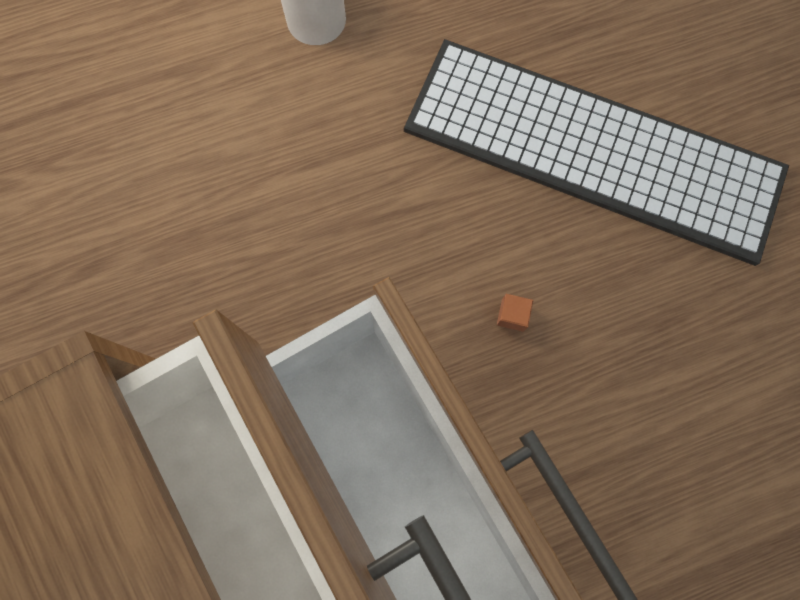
distance from camera to the block at (515, 312)? Answer: 69.2 cm.
the camera and the keyboard at (600, 151) less than 60 cm apart? (yes/no) Answer: No.
Determine the distance from the block at (515, 312) to the keyboard at (600, 151). Answer: 22.4 cm.
Of the surface at (199, 533) and the surface at (176, 567), which sits deeper in the scene? Answer: The surface at (199, 533).
nearer the camera? the surface at (196, 526) or the surface at (86, 566) Answer: The surface at (86, 566).
Estimate depth: the surface at (599, 100). Answer: 76.5 cm.
